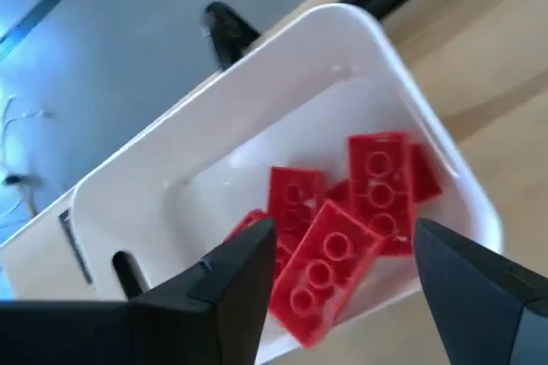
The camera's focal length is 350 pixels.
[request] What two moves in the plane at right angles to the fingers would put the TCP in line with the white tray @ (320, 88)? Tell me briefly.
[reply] About 1 centimeter left and 3 centimeters up.
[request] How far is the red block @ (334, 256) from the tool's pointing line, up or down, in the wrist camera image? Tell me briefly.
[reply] 4 centimeters down in the tool frame.
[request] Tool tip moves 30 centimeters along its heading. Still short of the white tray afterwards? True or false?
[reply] false
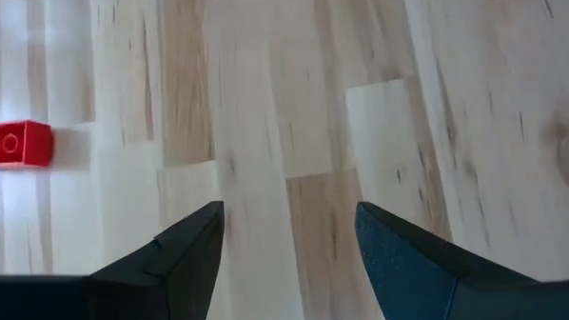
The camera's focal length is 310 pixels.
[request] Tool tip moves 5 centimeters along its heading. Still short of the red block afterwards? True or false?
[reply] true
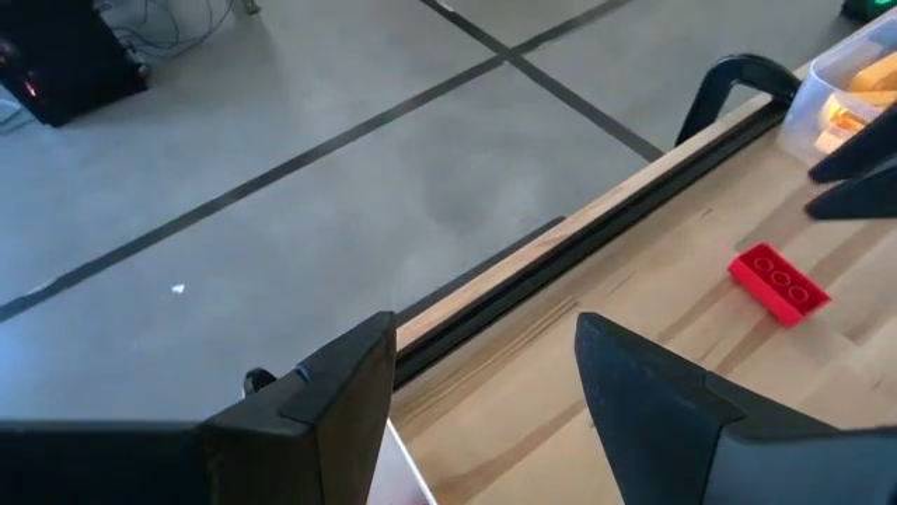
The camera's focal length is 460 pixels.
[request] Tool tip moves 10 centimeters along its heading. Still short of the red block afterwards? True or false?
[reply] true
